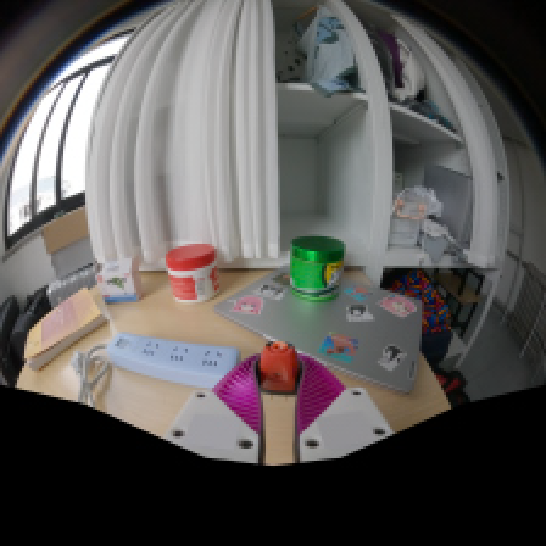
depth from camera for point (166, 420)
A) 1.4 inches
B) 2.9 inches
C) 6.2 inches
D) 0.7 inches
C) 6.2 inches
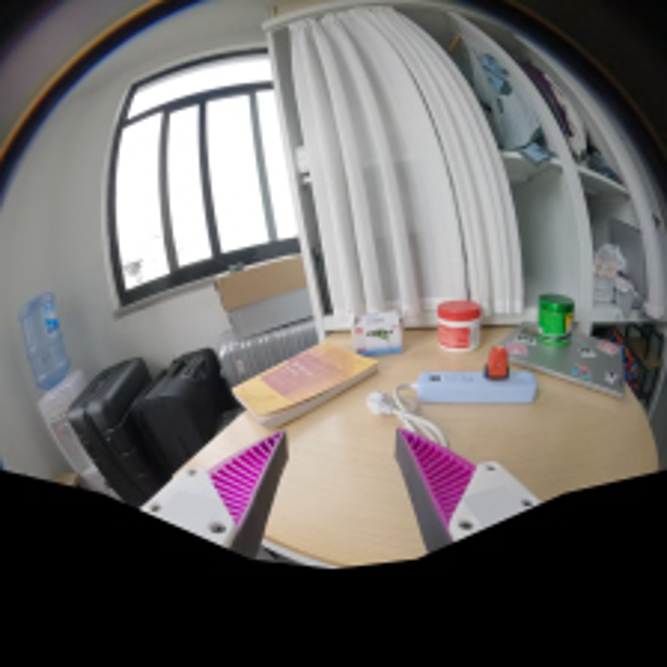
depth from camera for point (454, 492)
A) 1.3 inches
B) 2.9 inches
B) 2.9 inches
